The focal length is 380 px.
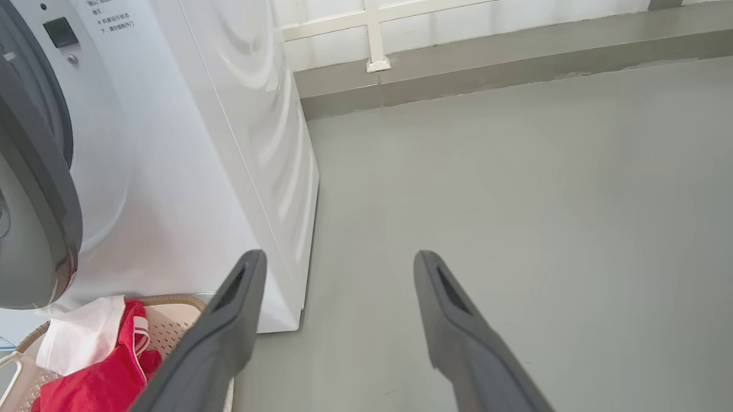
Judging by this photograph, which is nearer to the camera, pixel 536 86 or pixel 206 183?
pixel 206 183

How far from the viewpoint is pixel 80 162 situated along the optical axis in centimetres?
38.4

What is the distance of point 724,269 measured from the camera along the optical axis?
559 mm

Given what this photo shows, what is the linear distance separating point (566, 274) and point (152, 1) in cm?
62.9

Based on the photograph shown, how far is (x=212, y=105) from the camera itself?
0.363 meters

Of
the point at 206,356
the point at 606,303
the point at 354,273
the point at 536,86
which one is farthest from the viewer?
the point at 536,86

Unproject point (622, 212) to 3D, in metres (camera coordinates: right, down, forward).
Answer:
(0.430, 0.011, 0.673)

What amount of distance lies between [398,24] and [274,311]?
1041 millimetres

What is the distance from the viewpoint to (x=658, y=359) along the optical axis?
48.2 cm

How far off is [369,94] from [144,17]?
2.856ft

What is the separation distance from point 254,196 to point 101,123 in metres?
0.178

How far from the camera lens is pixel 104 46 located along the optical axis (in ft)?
0.950

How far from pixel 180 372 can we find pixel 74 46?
37.6 cm

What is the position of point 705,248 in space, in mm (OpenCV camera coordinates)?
(498, 63, 591)

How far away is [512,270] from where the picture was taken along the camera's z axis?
61.7 centimetres

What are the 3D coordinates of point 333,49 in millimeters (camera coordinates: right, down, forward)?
(-109, -509, 1196)

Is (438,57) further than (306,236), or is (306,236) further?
(438,57)

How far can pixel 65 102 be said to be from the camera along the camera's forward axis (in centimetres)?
34.0

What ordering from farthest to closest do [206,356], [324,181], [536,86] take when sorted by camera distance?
1. [536,86]
2. [324,181]
3. [206,356]

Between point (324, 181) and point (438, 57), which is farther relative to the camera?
point (438, 57)

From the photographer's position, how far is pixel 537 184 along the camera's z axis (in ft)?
2.517

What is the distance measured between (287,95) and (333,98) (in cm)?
47.0

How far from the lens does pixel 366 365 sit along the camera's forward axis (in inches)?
20.79
